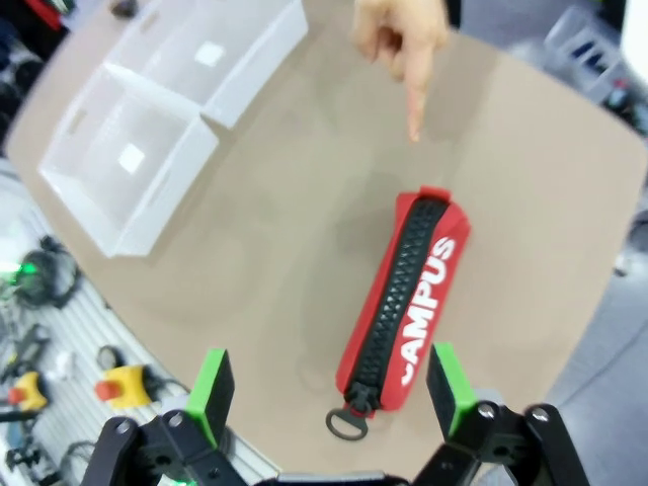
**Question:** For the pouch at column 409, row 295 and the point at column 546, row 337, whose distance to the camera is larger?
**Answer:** the point at column 546, row 337

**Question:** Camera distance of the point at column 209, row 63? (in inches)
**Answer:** 20.0 in

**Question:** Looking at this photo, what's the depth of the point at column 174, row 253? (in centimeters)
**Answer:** 46.3 cm

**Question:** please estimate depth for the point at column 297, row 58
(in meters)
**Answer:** 0.470 m

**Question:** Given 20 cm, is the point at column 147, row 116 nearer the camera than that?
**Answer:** no

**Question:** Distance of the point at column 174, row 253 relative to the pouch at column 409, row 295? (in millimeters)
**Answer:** 323 mm

